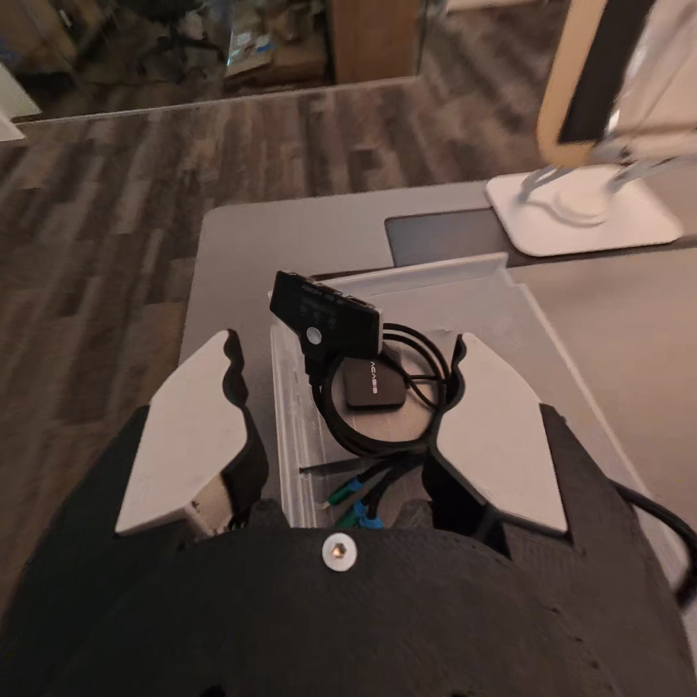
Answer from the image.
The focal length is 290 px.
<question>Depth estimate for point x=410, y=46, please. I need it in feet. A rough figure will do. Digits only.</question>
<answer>6</answer>
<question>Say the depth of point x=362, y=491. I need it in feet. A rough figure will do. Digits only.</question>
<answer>1</answer>
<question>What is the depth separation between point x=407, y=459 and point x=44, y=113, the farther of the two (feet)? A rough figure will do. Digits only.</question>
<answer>6</answer>
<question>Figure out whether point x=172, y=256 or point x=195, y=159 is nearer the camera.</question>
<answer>point x=172, y=256</answer>
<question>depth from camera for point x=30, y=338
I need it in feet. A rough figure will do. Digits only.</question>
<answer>4</answer>
